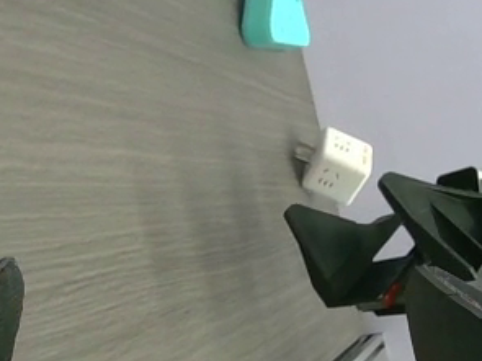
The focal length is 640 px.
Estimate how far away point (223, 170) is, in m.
0.518
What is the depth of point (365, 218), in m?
0.855
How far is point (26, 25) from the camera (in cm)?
33.4
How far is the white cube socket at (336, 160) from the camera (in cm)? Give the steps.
Real size ≈ 7.0 cm
Edge pixels: (321, 195), (347, 135)
Size in the image = sqrt((347 - 321)^2 + (195 - 135)^2) = 65 px
Depth = focal length * real size / size in the image = 640 * 7.0 / 65 = 68.9 cm
